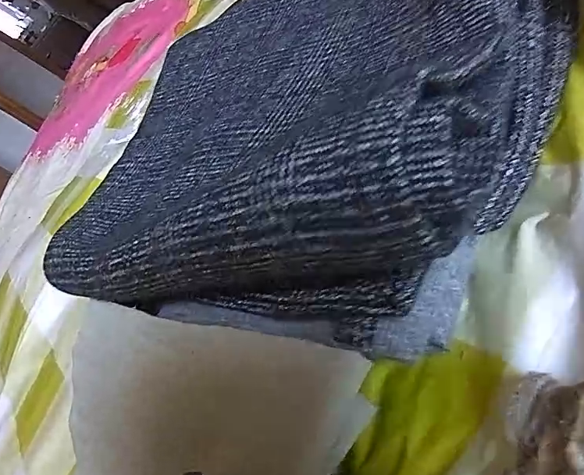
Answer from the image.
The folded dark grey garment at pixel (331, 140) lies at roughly 4.7 inches from the camera.
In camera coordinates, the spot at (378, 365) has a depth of 6.1 inches.
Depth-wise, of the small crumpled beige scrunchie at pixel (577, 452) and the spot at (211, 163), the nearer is the small crumpled beige scrunchie at pixel (577, 452).
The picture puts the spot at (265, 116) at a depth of 8.1 inches.
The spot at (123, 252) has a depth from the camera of 7.1 inches.
